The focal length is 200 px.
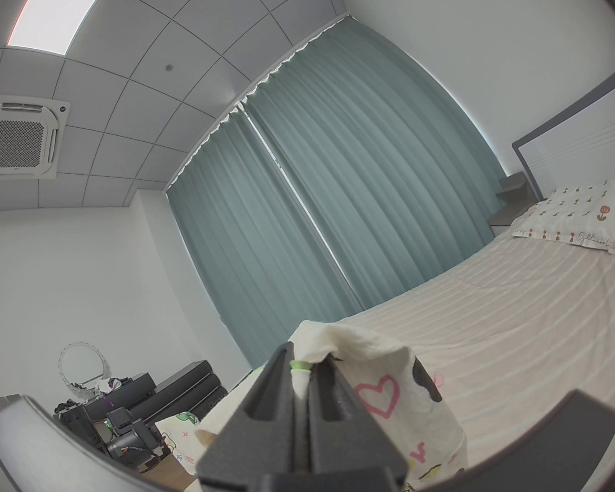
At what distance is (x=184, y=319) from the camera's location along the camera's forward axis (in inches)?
76.62

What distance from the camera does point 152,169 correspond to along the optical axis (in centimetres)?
199.6

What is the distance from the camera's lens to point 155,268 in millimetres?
2044

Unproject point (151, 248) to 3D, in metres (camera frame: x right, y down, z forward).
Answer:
(-1.940, 0.041, 2.041)

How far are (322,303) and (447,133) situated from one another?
1.84m

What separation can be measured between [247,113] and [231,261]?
1677 mm

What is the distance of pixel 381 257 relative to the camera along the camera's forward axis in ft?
5.23

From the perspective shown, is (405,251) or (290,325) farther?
(290,325)

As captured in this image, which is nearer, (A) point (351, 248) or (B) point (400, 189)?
(B) point (400, 189)

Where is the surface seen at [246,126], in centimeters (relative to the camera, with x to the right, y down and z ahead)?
(-65.1, -130.8, 189.2)

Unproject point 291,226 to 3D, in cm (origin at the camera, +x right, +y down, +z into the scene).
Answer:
(-15.1, -18.4, 184.2)

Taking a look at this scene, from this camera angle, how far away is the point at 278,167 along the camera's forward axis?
1.81 meters

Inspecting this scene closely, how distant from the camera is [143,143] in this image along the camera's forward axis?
1602 mm

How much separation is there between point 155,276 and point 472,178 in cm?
343.8

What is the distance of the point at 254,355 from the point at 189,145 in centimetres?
277.9

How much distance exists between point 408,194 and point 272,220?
1.24 metres

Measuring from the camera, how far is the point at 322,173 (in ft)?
5.51

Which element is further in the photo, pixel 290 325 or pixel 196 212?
pixel 196 212

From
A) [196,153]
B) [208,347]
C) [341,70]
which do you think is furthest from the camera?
[196,153]

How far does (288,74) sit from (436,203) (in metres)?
1.91

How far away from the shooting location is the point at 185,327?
1.96m

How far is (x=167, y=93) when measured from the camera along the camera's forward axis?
1.30m

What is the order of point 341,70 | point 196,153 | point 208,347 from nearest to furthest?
point 341,70
point 208,347
point 196,153
